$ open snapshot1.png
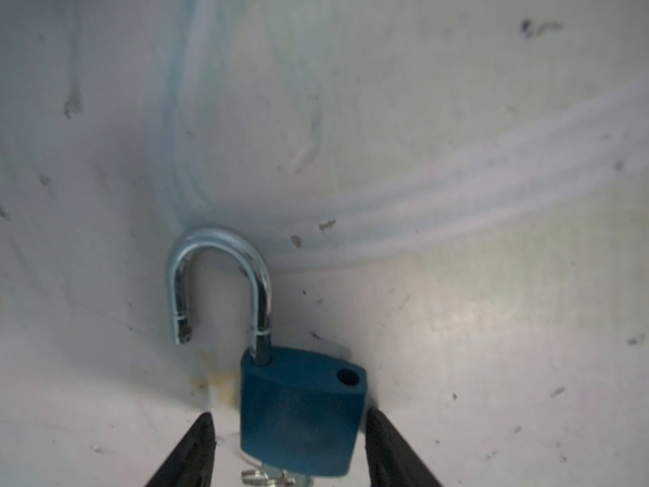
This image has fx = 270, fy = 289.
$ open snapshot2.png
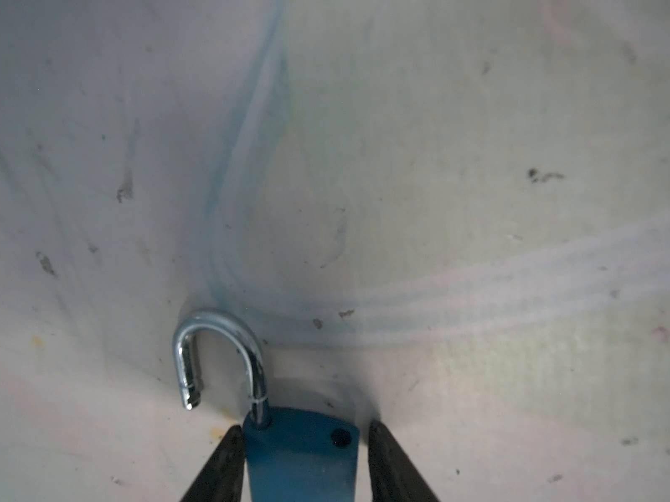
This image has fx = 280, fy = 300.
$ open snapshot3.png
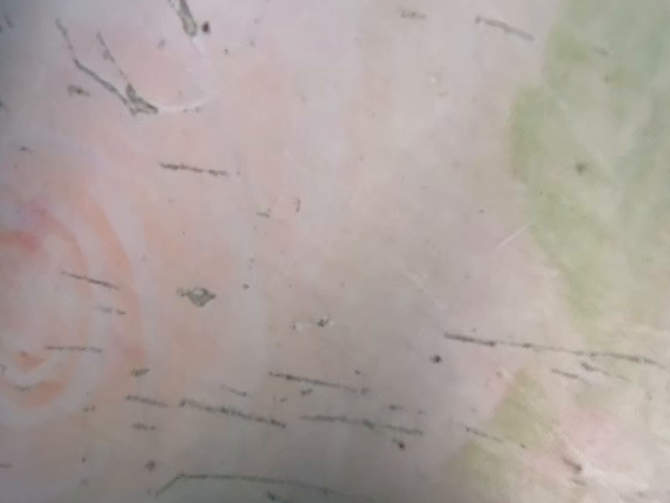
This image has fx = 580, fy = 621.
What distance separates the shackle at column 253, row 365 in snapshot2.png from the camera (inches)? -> ~3.4 inches
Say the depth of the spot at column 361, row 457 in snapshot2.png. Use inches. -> ~3.8 inches
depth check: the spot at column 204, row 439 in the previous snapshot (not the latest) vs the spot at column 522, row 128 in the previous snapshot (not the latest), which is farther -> The spot at column 204, row 439 in the previous snapshot (not the latest)
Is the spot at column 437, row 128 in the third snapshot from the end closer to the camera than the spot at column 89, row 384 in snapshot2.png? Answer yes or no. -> Yes
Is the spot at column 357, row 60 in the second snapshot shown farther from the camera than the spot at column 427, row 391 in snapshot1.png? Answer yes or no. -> No
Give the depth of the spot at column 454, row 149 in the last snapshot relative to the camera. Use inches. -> ~3.5 inches
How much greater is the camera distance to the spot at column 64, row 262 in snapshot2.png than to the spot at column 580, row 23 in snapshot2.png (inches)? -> ~0.8 inches
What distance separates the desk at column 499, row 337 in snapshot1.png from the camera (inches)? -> ~3.3 inches
